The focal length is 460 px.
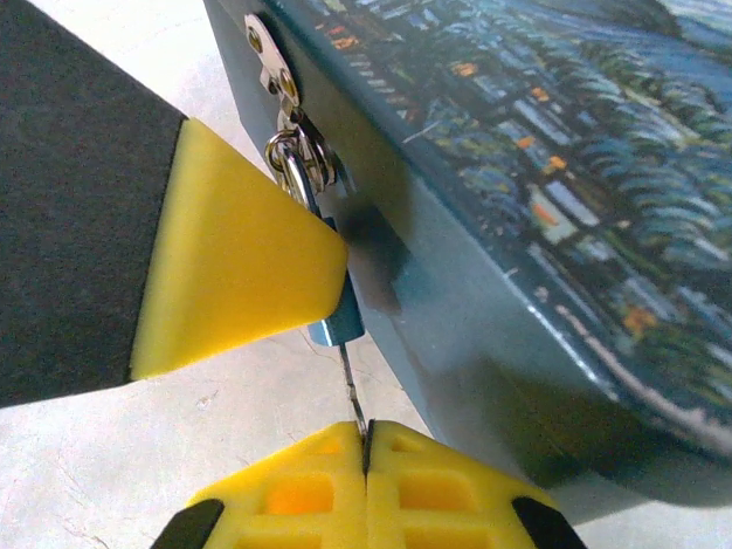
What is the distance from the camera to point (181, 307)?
0.062 meters

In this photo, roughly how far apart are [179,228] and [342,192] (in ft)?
0.143

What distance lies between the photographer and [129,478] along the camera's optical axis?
0.192 m

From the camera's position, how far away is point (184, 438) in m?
0.189

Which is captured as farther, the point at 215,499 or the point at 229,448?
the point at 229,448

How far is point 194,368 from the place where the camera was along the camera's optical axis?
200 millimetres

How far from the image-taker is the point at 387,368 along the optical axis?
0.167 m

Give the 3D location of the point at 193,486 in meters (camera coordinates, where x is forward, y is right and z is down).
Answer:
(0.179, -0.068, 0.084)

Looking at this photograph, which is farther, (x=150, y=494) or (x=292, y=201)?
(x=150, y=494)

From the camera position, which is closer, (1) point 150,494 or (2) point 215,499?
(2) point 215,499

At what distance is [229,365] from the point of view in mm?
193

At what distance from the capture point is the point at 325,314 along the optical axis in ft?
0.282

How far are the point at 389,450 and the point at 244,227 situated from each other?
0.045 meters

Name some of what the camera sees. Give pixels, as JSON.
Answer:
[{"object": "key", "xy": [353, 397]}, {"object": "hasp", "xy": [270, 63]}]

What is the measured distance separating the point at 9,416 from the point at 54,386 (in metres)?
0.238

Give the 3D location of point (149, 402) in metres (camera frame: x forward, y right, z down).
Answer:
(0.203, -0.097, 0.057)

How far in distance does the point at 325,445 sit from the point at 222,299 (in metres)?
0.033

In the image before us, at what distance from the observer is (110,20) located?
14.11 inches
